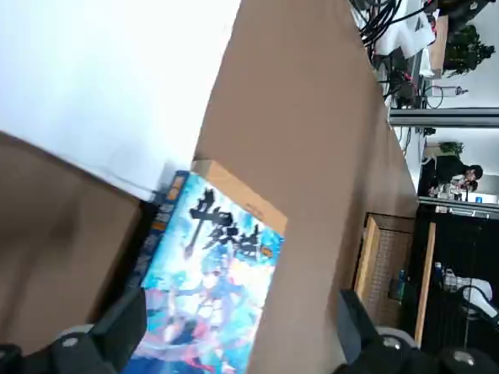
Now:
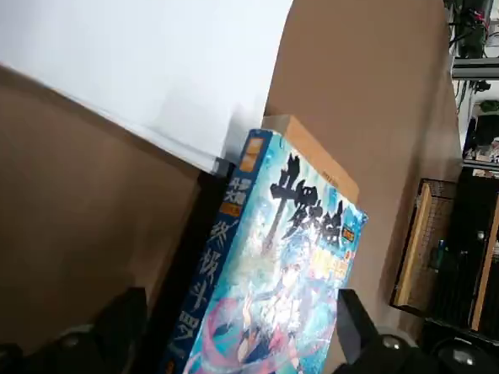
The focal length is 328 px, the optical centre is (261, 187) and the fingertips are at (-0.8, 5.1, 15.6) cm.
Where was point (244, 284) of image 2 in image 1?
[169, 280]
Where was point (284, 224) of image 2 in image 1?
[203, 238]
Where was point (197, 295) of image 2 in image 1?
[131, 286]
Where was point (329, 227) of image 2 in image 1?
[247, 244]
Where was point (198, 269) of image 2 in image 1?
[134, 268]
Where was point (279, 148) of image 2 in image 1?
[196, 183]
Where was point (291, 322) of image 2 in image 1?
[213, 317]
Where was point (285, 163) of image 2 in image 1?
[201, 194]
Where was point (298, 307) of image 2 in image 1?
[220, 306]
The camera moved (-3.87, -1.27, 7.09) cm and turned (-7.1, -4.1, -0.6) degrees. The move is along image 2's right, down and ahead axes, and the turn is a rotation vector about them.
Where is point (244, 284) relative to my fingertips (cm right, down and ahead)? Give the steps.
Match in image 1: (169, 280)
Lens distortion: small
Corrected for the turn = (169, 280) rotated by (7.1, 4.1, 0.6) degrees = (195, 235)
Shift in x = 195 − 244 = -49 px
Pixels from centre = 195 − 261 = -66 px
Depth = (focal length × move right − pixels from centre × move ahead) ÷ shift = (328 × (-3.87) − (-66) × 7.09) ÷ (-49) = (-1269.36 − (-467.94)) ÷ (-49) = -801.42 ÷ (-49) = 16.4 cm
Right of the camera = (x − centre x) × depth ÷ focal length = (244 − 261) × 16.4 ÷ 328 = -0.8 cm
Down from the camera = (y − centre y) × depth ÷ focal length = (284 − 187) × 16.4 ÷ 328 = 4.8 cm
Offset = (right, down, depth) − fingertips = (-0.8, 4.8, 16.4) − (-0.8, 5.1, 15.6) = (0.0, -0.3, 0.8) cm
Between the fingers? maybe
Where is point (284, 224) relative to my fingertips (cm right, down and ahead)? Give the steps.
Match in image 1: (203, 238)
Lens distortion: small
Corrected for the turn = (203, 238) rotated by (7.1, 4.1, 0.6) degrees = (227, 196)
Shift in x = 227 − 284 = -57 px
Pixels from centre = 227 − 261 = -34 px
Depth = (focal length × move right − pixels from centre × move ahead) ÷ shift = (328 × (-3.87) − (-34) × 7.09) ÷ (-57) = (-1269.36 − (-241.06)) ÷ (-57) = -1028.3 ÷ (-57) = 18.0 cm
Right of the camera = (x − centre x) × depth ÷ focal length = (284 − 261) × 18.0 ÷ 328 = 1.3 cm
Down from the camera = (y − centre y) × depth ÷ focal length = (224 − 187) × 18.0 ÷ 328 = 2.0 cm
Offset = (right, down, depth) − fingertips = (1.3, 2.0, 18.0) − (-0.8, 5.1, 15.6) = (2.1, -3.1, 2.4) cm
Between the fingers? no
